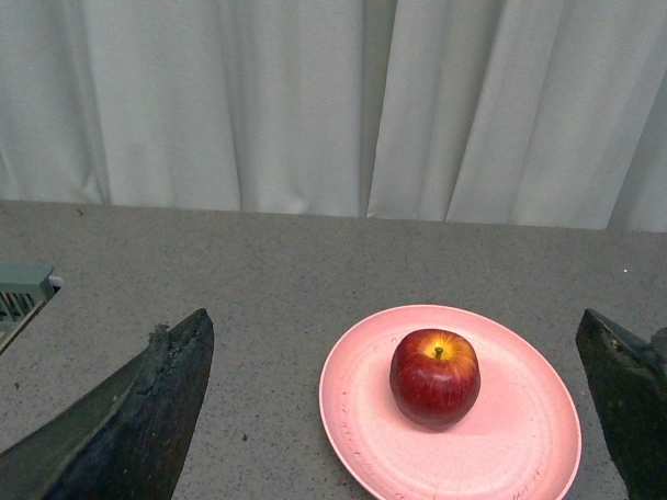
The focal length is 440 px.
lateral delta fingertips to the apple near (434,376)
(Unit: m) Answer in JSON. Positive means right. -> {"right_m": 0.057}
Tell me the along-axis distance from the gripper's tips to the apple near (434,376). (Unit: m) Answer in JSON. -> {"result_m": 0.169}
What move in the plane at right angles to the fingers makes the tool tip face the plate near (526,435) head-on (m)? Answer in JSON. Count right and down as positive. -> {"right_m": 0.144, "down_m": 0.270}
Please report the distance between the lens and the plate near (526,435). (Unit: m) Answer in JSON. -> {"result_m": 0.381}
